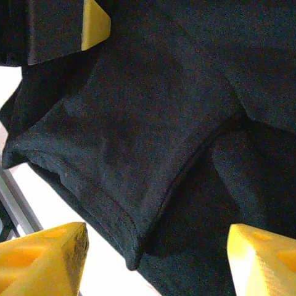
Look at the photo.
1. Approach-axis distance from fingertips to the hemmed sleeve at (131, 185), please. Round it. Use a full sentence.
Along the tool axis, the hemmed sleeve at (131, 185) sits beyond the tool tip by 7 centimeters.
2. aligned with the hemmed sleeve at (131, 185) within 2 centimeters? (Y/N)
N.
